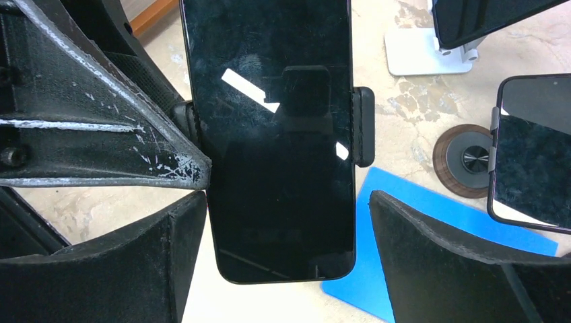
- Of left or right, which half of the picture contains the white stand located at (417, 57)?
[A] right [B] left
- [A] right
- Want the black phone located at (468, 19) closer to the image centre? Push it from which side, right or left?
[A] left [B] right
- [B] right
